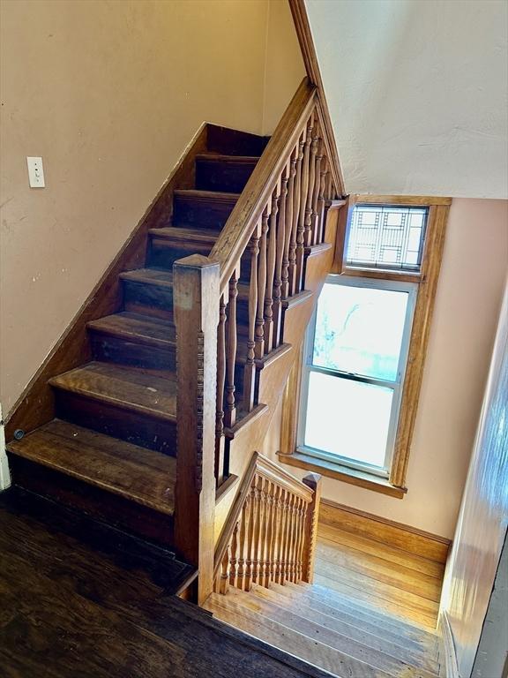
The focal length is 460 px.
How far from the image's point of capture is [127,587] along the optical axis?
144cm

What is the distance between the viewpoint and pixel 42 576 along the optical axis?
144 centimetres

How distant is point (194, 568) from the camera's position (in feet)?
5.04

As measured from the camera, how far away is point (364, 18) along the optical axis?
1.50 metres

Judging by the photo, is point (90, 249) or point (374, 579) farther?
point (374, 579)

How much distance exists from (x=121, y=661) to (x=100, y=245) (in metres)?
1.63

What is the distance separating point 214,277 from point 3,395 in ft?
3.51

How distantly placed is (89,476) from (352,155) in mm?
1719

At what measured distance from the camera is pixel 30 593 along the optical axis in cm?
138

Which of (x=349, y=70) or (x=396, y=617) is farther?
(x=396, y=617)

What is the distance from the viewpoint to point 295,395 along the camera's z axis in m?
4.10

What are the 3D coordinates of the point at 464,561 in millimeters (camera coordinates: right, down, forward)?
(1021, 1081, 2248)

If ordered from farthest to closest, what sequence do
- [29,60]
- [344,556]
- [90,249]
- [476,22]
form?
1. [344,556]
2. [90,249]
3. [29,60]
4. [476,22]

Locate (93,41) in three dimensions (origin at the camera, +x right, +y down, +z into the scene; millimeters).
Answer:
(-660, -1224, 1911)

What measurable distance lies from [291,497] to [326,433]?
5.77ft

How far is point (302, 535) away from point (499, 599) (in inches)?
74.8

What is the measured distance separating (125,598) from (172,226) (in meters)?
1.81

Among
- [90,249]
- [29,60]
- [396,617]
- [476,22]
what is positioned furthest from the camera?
[396,617]

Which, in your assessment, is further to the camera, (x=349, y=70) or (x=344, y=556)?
(x=344, y=556)

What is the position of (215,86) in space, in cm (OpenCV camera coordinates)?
(-23, -151, 277)

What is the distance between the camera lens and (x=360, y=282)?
11.9 ft

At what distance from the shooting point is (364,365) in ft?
12.5

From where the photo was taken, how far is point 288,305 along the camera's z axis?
1963mm
